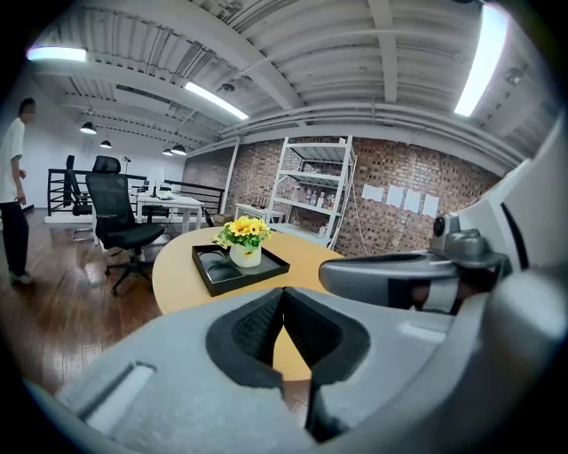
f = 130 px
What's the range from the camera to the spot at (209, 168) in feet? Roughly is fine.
15
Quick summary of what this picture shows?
A wide-angle view past a gripper's black fingers of an open office with a round wooden table holding yellow flowers in a white pot on a black tray, with desks, a white shelf, a brick wall and a person at the left.
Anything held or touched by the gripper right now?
No, nothing
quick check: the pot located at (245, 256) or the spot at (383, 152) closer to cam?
pot located at (245, 256)
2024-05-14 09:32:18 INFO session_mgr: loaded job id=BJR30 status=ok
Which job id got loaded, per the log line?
BJR30
